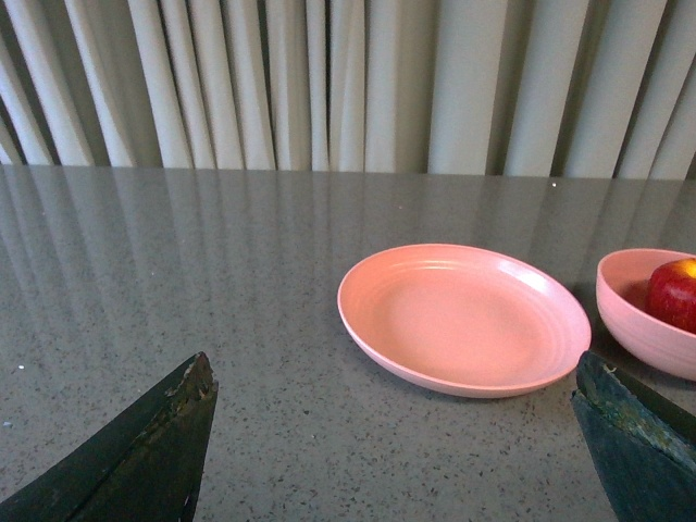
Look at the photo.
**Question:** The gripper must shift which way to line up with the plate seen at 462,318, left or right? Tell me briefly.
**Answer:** My answer: right.

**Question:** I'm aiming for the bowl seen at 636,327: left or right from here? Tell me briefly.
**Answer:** Pretty sure it's right.

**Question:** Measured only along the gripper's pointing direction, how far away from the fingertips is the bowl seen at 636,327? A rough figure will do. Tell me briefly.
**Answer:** The bowl seen at 636,327: 15 cm.

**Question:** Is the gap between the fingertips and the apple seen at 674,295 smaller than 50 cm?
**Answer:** yes

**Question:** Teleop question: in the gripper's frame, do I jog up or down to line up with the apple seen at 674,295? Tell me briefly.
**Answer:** Go down.

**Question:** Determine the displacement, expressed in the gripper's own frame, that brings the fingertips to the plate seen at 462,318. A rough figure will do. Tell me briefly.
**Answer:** Shift 9 cm right, 15 cm down and 22 cm forward.

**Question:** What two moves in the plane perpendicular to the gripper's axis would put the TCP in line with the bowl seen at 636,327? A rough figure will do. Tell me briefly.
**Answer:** Go 19 cm right and 11 cm down.

